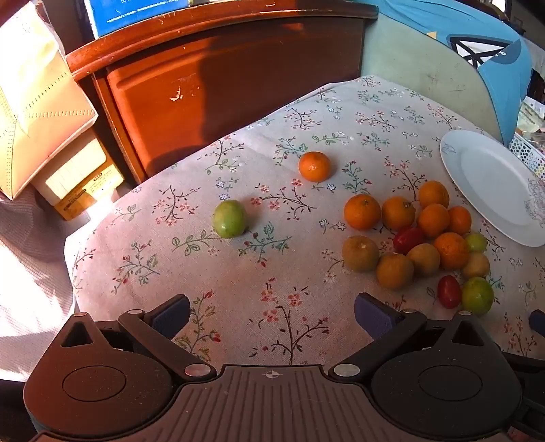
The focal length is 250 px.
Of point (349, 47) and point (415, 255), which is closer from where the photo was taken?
point (415, 255)

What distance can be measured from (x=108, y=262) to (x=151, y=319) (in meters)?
0.141

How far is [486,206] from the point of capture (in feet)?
0.686

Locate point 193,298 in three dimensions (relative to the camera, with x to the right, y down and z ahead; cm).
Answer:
(-5.9, 4.7, 17.8)

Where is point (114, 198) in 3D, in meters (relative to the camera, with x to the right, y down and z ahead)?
(-0.281, -0.065, 0.386)

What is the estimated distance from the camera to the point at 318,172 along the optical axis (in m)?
0.233

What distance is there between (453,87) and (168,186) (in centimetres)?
47.2

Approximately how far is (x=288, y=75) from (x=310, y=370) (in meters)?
0.367

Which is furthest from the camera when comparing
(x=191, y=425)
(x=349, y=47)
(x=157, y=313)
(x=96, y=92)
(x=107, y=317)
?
(x=349, y=47)

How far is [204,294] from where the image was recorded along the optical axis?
181mm

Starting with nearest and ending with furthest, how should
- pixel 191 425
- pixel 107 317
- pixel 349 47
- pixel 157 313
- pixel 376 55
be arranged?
pixel 191 425
pixel 157 313
pixel 107 317
pixel 349 47
pixel 376 55

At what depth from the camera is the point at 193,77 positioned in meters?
0.229

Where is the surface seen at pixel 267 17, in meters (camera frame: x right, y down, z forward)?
(-0.006, -0.251, 0.213)

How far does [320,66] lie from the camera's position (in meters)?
0.340

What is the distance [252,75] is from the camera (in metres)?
0.278

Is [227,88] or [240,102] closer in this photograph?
[227,88]

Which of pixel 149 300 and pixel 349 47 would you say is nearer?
pixel 149 300

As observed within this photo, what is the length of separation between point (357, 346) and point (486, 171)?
29.6 cm

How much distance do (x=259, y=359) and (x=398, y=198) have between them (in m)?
0.170

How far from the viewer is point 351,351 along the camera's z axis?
15.2cm

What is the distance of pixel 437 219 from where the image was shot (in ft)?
0.603

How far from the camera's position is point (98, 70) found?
0.160 meters

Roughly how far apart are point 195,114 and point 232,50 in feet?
0.292
